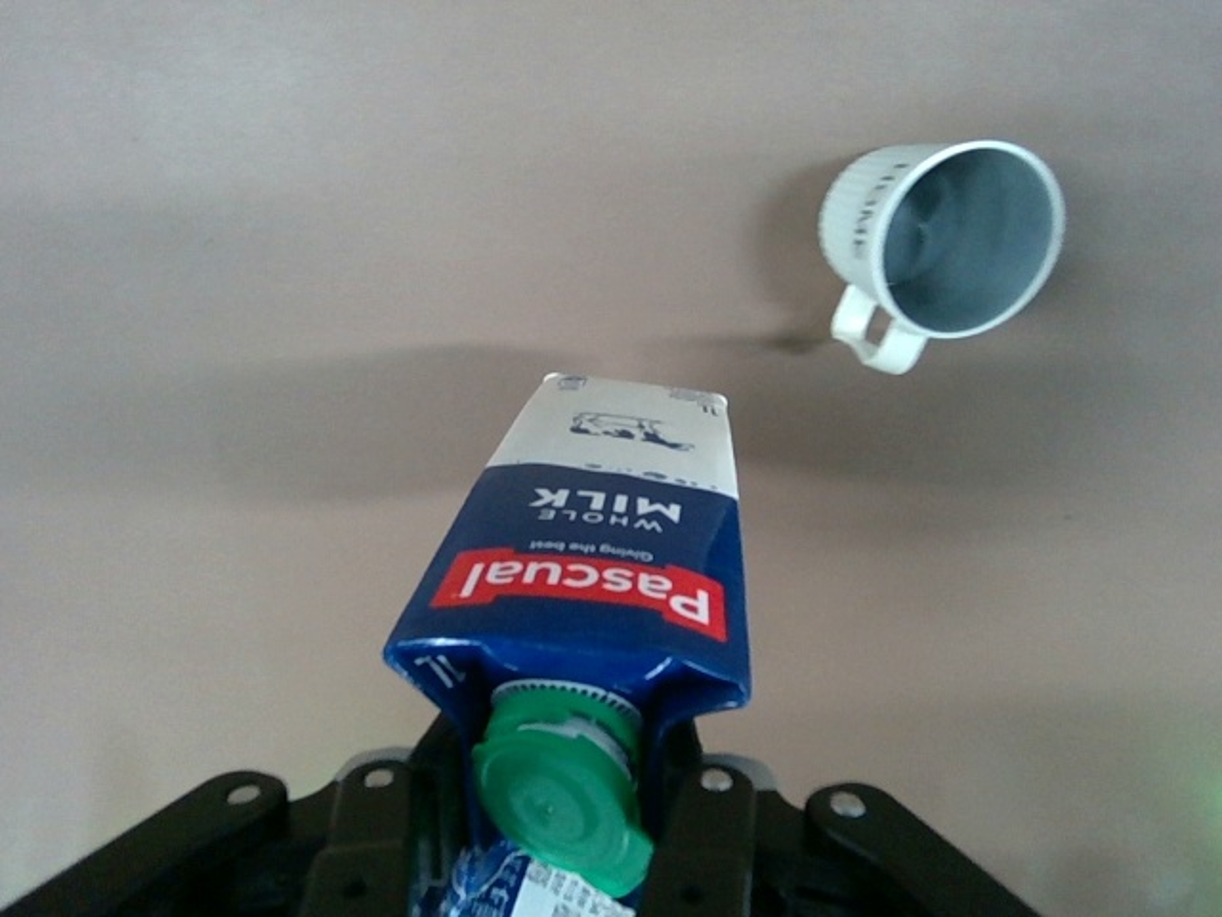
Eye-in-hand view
Can the hand, opened 2 in, get around the green cap? Reply YES or NO.
=> YES.
If you stretched a string from the cup at (940, 234) straight to the green cap at (558, 753), how long would it be? Reply in plain English.
=> About 14.4 in apart.
